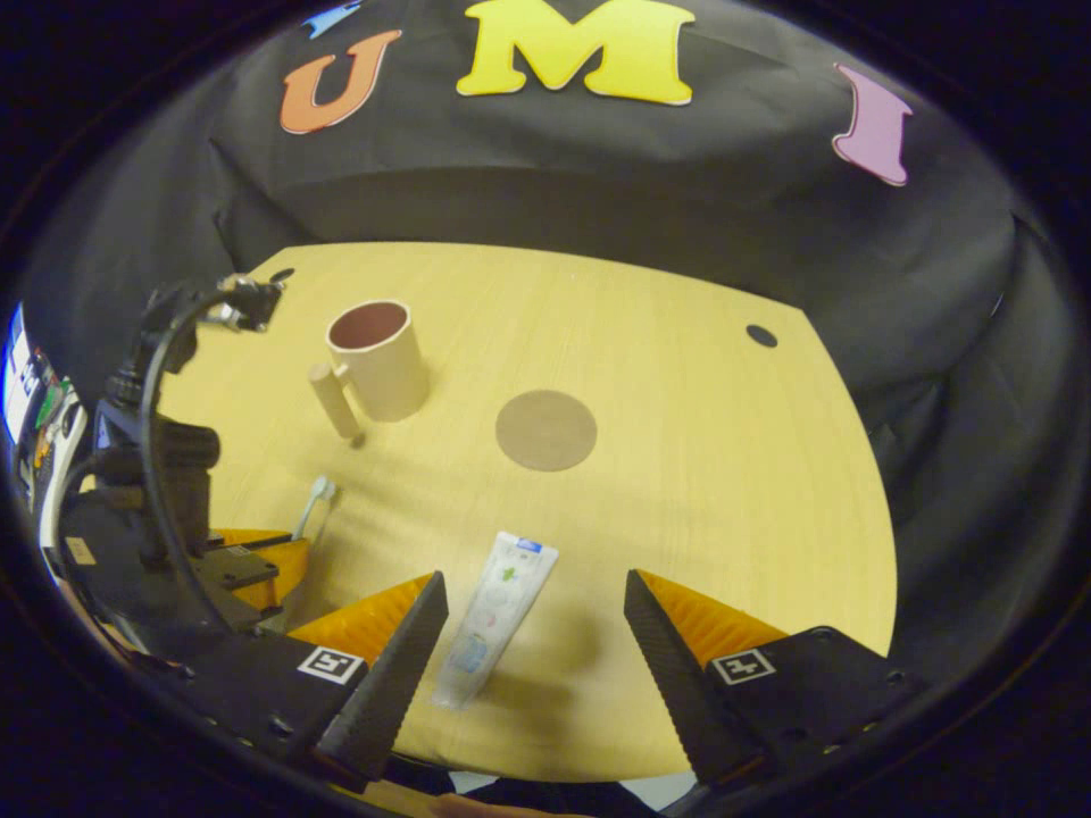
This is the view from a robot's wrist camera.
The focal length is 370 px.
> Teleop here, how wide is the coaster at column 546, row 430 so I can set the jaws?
~9.1 cm
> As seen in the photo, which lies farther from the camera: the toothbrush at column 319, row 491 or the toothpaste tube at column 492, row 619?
the toothbrush
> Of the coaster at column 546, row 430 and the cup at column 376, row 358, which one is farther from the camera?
the coaster
